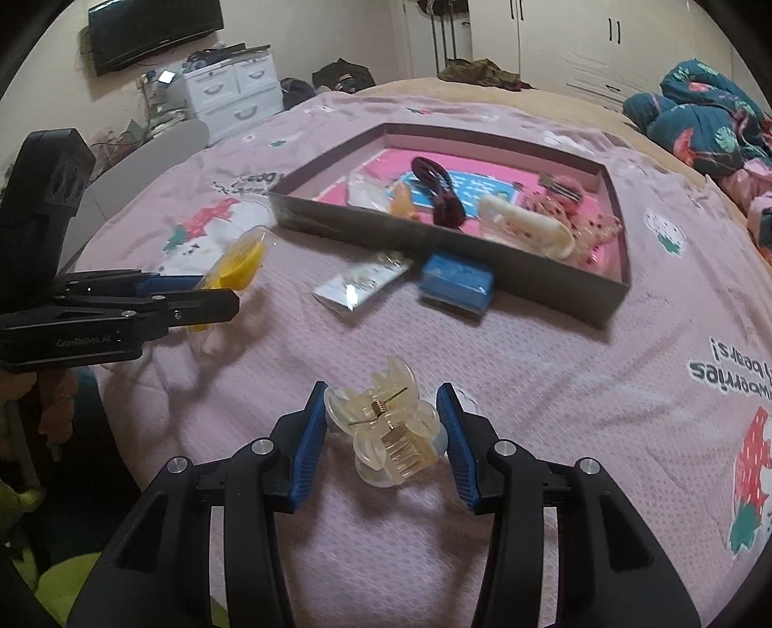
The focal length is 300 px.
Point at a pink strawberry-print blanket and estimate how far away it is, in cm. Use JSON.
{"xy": [620, 408], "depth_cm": 11.8}
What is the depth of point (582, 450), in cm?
11.0
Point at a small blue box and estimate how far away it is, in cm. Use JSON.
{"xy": [454, 280], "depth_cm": 17.1}
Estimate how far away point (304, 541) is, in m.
0.097
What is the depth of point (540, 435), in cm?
12.1
